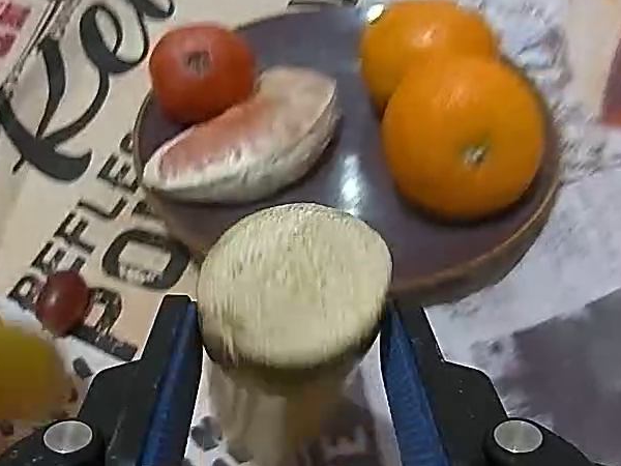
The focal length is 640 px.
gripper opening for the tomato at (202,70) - 4.9 cm
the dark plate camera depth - 23.4 cm
